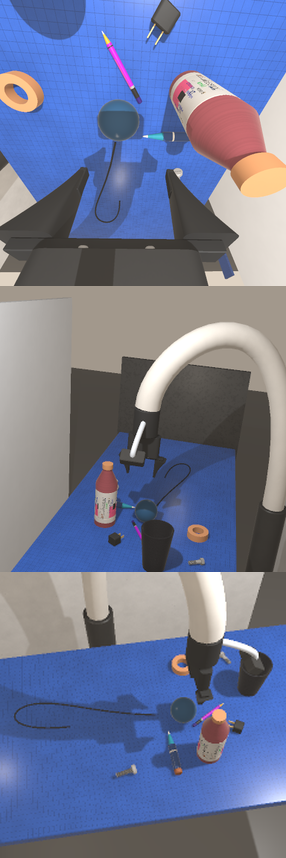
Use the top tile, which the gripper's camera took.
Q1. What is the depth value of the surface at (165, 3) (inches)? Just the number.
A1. 6

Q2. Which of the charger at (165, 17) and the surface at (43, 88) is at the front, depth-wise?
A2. charger at (165, 17)

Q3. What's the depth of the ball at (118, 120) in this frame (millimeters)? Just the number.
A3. 200

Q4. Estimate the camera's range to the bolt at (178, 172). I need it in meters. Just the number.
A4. 0.34

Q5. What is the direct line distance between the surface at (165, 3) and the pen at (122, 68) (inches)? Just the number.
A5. 3

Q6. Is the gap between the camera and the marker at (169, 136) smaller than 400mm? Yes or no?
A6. Yes

